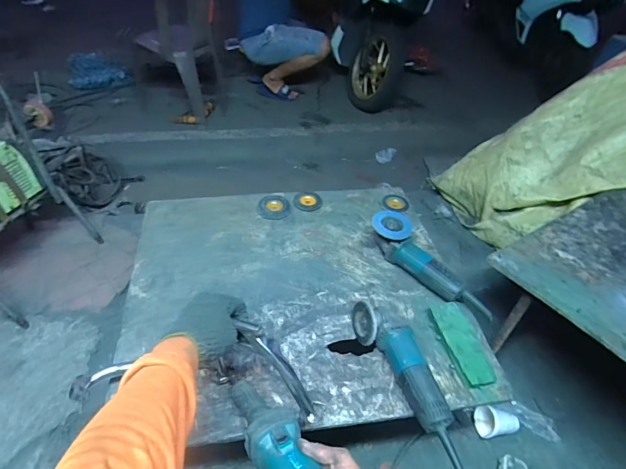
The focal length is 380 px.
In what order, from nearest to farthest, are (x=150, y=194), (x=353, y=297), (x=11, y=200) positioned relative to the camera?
(x=353, y=297), (x=11, y=200), (x=150, y=194)

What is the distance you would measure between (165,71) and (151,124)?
12.89 inches

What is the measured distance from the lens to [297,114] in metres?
2.31

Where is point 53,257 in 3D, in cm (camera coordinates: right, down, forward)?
(-95.8, 8.3, 133.8)

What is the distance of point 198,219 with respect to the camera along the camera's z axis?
1013 millimetres

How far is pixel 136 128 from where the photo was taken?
2.19 m

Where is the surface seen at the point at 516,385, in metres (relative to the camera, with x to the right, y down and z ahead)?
(0.597, 0.445, 1.141)

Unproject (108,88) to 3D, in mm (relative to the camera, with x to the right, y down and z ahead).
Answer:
(-1325, -944, 2361)

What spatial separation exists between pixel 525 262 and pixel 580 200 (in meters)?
0.47

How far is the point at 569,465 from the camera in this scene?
3.303ft

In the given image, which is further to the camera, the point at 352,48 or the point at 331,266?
the point at 352,48

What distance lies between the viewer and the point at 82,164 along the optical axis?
1609mm

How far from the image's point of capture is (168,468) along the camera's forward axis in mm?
327

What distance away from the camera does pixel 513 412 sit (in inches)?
41.95

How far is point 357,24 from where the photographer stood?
2.31 meters

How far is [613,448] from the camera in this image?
1073 mm

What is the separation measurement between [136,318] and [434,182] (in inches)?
53.10

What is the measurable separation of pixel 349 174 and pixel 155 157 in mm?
1055

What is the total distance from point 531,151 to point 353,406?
3.671ft

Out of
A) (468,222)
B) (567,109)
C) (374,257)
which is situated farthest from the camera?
(468,222)

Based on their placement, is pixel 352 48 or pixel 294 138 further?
pixel 352 48

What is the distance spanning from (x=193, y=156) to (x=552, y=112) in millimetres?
1630
